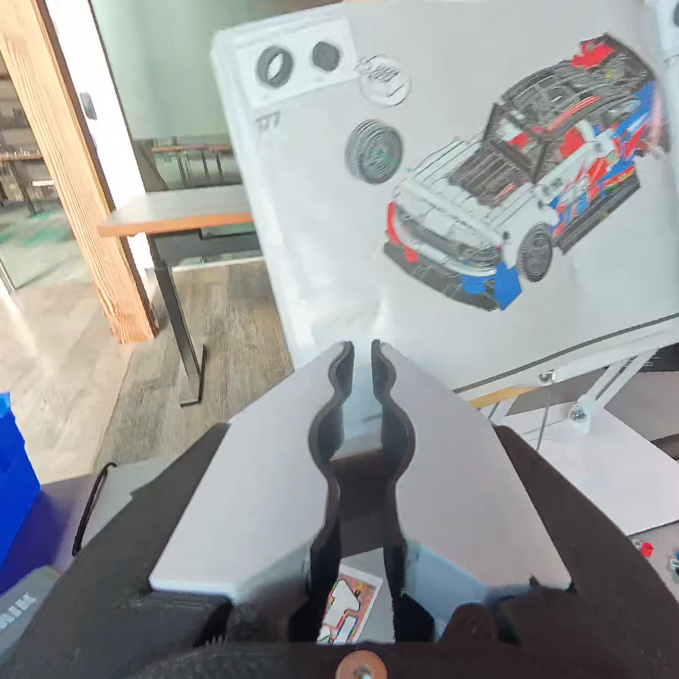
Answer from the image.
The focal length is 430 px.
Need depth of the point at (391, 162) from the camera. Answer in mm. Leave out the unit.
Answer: 222
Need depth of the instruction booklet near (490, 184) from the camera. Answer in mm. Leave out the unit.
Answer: 229
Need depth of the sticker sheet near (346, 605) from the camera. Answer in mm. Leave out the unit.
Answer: 284
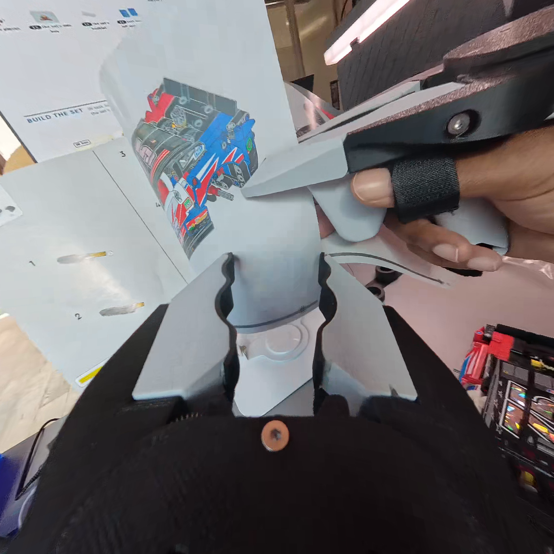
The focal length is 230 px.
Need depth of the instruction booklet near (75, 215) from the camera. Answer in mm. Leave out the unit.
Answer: 204
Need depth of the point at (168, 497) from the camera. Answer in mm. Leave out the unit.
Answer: 42
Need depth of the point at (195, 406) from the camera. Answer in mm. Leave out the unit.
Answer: 65
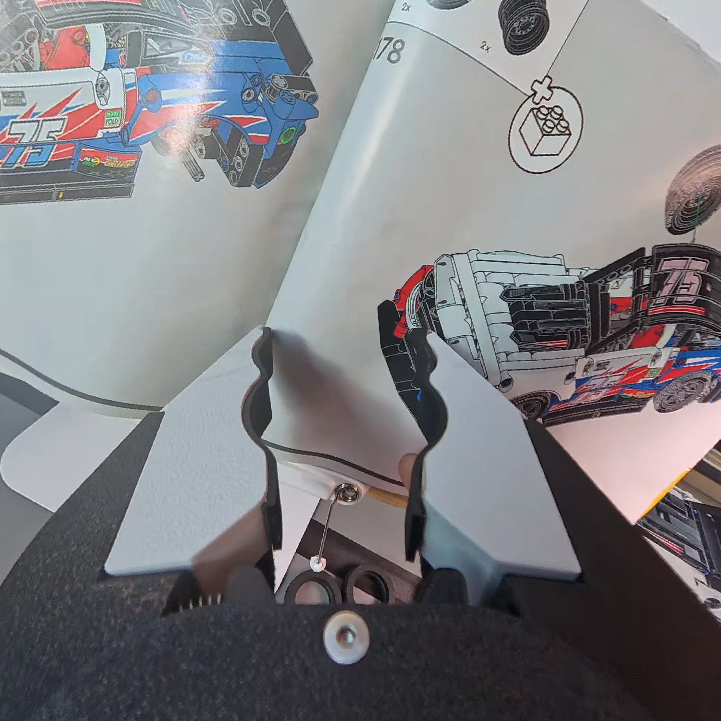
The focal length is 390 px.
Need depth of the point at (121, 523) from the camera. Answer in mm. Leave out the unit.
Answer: 65
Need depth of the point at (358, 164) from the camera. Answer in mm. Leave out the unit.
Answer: 129
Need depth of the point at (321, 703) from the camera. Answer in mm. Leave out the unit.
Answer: 43
